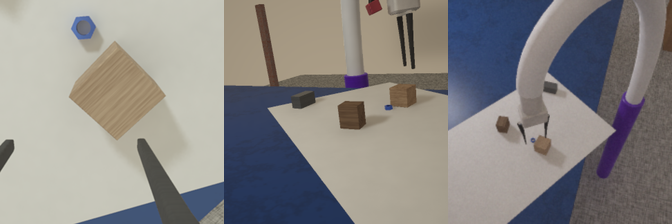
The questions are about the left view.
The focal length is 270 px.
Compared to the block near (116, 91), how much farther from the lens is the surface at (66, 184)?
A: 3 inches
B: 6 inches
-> A
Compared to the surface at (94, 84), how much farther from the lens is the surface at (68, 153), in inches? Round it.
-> 3 inches
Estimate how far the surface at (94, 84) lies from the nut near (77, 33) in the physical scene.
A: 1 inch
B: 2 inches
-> B
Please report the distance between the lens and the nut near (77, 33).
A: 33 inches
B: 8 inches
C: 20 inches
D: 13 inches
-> B
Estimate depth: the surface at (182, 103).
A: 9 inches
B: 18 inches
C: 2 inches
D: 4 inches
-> A
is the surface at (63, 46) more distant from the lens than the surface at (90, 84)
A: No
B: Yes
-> B
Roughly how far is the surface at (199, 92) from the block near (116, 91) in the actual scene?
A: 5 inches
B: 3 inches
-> B
